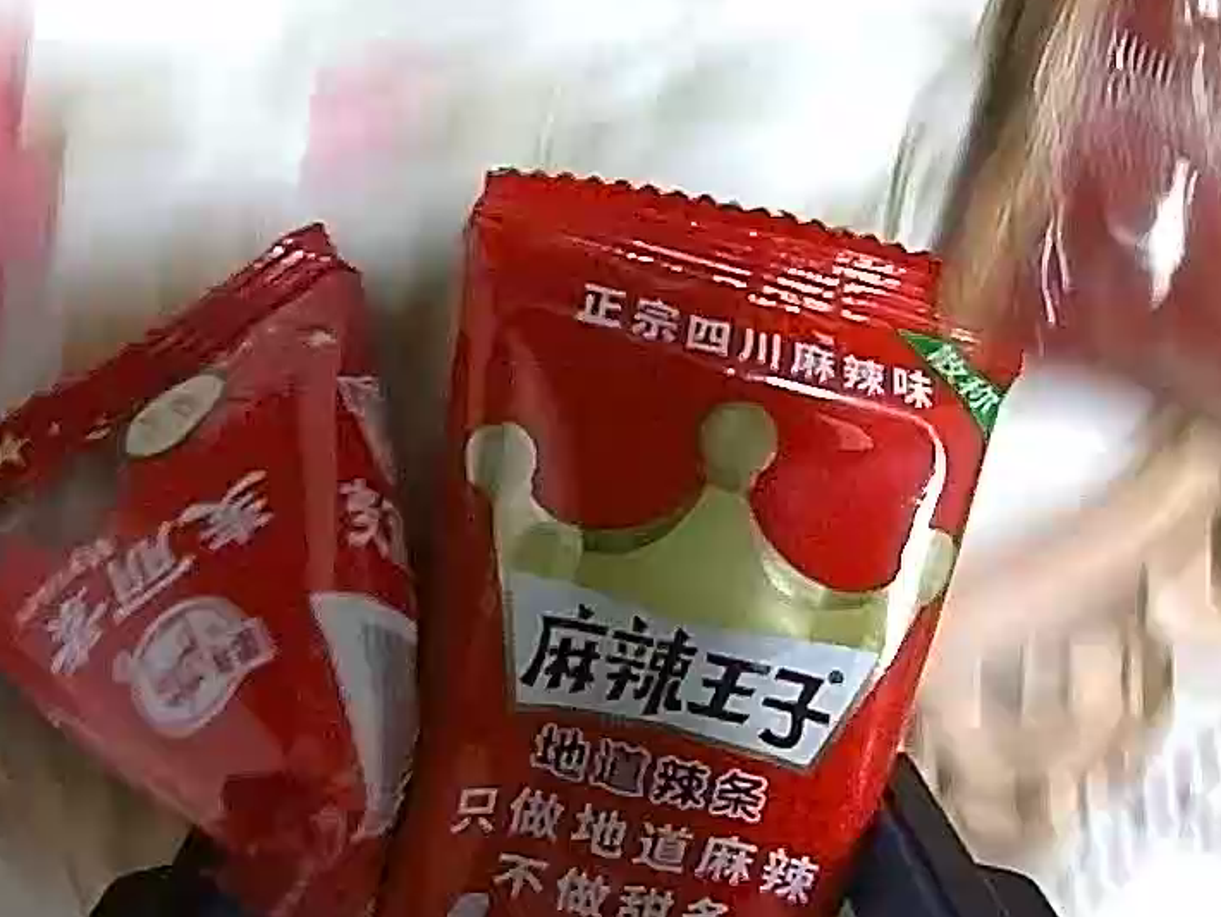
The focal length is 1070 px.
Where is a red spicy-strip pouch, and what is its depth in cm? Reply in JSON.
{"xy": [642, 702], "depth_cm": 8.9}
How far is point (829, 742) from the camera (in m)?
0.090
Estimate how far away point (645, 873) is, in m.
0.090
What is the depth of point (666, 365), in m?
0.086
